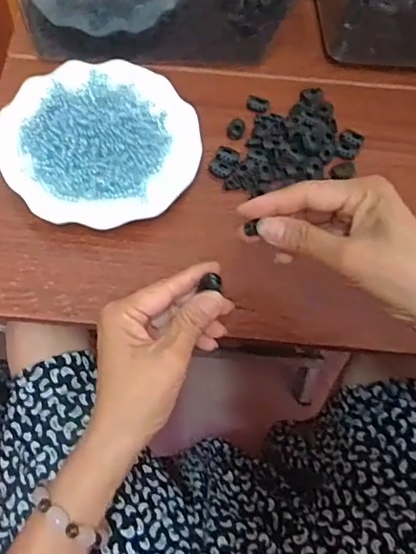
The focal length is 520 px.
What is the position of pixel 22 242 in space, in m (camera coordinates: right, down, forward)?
(-0.166, -0.033, 0.439)

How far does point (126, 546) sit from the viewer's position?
47.2 cm

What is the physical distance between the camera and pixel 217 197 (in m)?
0.485

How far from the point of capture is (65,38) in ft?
1.610

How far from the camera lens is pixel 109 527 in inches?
18.60

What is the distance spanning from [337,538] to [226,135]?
37.9 cm

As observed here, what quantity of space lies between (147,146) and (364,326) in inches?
9.19

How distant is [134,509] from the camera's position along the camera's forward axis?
492 millimetres

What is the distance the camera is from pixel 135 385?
0.345m

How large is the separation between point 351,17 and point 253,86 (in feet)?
0.376

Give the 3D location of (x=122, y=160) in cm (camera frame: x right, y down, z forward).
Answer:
(-7.9, -10.7, 45.0)

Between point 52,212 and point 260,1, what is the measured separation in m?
0.281

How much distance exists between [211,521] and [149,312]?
263 mm

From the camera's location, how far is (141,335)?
0.355 meters

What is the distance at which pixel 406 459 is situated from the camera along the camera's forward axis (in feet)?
1.849

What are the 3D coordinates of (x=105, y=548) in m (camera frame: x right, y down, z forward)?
(-0.091, 0.215, 0.461)

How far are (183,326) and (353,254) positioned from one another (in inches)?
4.55

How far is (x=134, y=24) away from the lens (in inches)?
19.21
